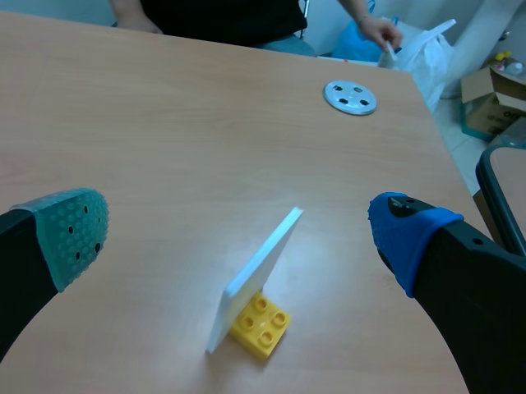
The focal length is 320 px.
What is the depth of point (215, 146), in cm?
35.7
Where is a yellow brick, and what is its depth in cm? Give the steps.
Position in the image: (258, 328)
Edges: (245, 346), (276, 305)
Apparent size = sqrt((276 - 245)^2 + (346 - 305)^2) = 51 px
Actual size ≈ 3.6 cm
Distance = focal length * actual size / apparent size = 320 * 3.6 / 51 = 22.6 cm
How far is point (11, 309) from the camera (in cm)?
7.6
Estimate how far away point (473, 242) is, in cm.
7.4
